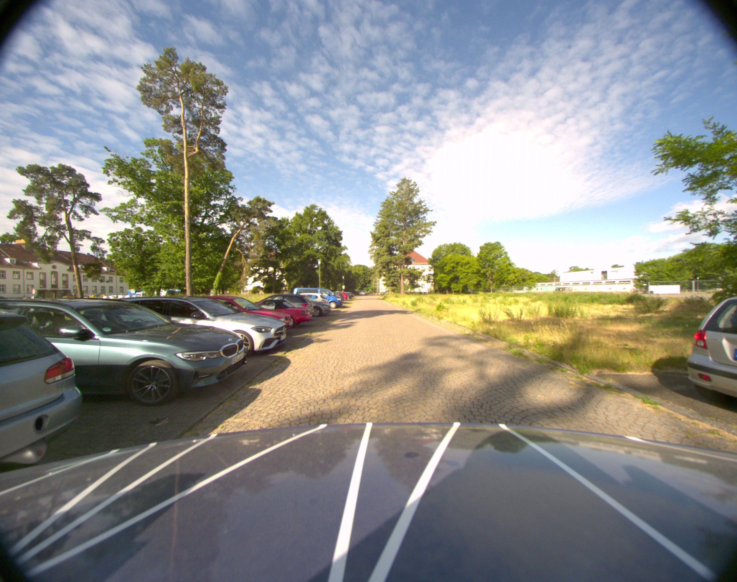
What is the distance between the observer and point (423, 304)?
2304 centimetres

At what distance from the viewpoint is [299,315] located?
10981mm

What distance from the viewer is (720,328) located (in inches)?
126

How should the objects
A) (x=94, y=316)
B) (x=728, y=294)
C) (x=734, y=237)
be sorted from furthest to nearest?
(x=734, y=237) → (x=728, y=294) → (x=94, y=316)

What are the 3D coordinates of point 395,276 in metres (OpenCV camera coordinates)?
(6.40, -4.59, 66.25)

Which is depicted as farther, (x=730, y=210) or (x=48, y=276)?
(x=48, y=276)

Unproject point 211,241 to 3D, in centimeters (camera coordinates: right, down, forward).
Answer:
(-2841, -943, 4652)

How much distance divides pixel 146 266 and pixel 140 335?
3058 inches

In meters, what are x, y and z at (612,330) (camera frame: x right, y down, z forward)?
(8.25, 1.26, 8.82)

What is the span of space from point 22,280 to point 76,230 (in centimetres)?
5890

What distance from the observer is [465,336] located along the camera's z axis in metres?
9.56

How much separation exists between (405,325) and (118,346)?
32.5ft

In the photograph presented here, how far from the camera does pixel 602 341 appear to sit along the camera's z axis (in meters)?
7.57

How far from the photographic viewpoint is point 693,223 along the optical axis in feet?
24.6

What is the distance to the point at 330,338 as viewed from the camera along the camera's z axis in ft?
31.1

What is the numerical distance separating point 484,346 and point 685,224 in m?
6.83

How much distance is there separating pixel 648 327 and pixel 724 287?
3.90 metres

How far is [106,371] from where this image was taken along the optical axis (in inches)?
135

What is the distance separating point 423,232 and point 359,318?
4880 centimetres

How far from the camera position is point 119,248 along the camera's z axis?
202 feet

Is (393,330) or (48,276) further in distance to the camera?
(48,276)

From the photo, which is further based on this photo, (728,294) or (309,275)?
(309,275)

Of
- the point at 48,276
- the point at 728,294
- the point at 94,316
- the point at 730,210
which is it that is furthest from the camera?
the point at 48,276
